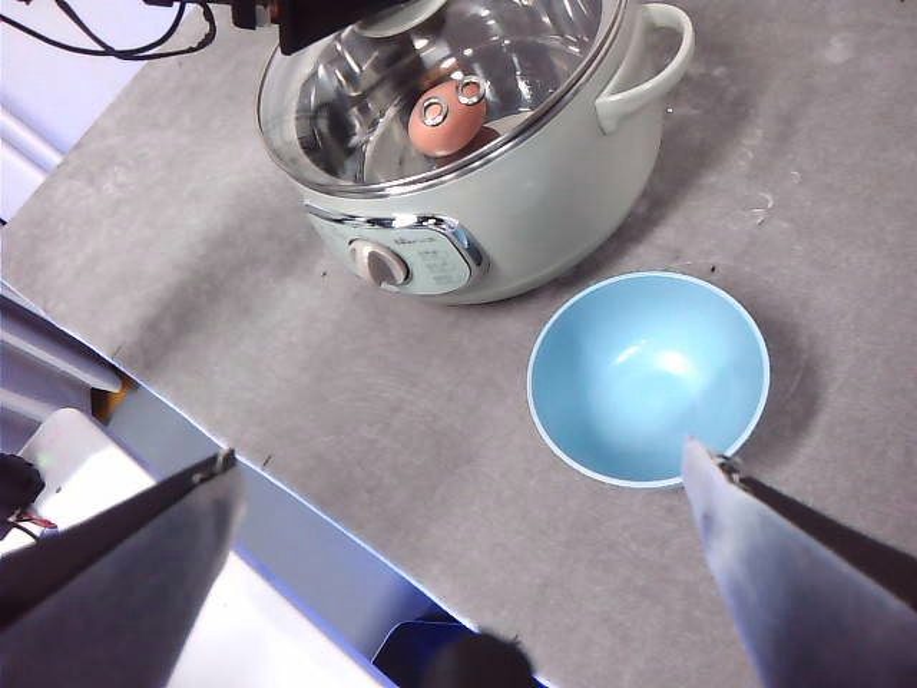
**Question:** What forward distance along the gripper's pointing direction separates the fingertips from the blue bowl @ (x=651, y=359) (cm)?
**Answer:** 23.4 centimetres forward.

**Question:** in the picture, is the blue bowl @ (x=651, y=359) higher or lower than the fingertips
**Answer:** The blue bowl @ (x=651, y=359) is higher in the picture.

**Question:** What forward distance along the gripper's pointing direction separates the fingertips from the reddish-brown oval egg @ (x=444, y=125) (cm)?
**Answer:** 34.0 centimetres forward.

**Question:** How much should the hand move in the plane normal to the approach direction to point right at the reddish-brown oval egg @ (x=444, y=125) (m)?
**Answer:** Move the gripper 0.016 metres to the left and 0.051 metres up.

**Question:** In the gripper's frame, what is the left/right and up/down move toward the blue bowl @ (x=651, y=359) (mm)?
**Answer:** The sideways and vertical offset from the gripper's axis to the blue bowl @ (x=651, y=359) is 107 millimetres to the right and 74 millimetres down.

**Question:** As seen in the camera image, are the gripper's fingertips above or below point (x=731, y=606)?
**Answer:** In the camera image, the gripper's fingertips are above point (x=731, y=606).

